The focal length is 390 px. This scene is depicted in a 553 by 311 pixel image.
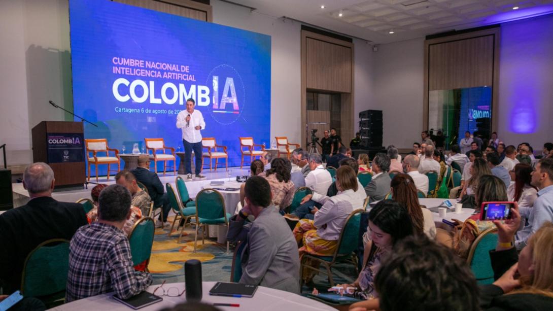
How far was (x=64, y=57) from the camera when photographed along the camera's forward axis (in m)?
8.99

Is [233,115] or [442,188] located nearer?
[442,188]

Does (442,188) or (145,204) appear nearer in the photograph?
(145,204)

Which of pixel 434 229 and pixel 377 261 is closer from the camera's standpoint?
pixel 377 261

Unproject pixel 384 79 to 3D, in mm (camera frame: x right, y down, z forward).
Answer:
(4920, -3434, 17641)

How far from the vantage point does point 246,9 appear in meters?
12.7

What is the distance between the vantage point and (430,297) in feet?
2.70

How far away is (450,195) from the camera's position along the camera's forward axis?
20.5ft

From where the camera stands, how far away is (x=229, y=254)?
197 inches

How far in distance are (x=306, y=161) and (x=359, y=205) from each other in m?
3.07

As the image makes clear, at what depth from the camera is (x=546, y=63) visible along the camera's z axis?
1355 centimetres

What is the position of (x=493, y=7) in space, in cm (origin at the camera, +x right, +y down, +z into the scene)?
(707, -480, 1262)

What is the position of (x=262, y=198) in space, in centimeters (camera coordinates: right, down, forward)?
(-9, 27, 244)

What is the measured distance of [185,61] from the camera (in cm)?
1065

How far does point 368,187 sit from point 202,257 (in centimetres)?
230

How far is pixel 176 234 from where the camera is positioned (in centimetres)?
615

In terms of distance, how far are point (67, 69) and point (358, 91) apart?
1178 centimetres

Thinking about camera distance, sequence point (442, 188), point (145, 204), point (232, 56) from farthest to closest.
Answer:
point (232, 56), point (442, 188), point (145, 204)

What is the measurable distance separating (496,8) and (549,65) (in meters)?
2.97

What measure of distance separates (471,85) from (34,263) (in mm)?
15946

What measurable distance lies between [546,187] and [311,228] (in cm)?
206

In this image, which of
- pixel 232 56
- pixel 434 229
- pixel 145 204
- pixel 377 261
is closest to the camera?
pixel 377 261

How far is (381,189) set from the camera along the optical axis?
16.2 ft
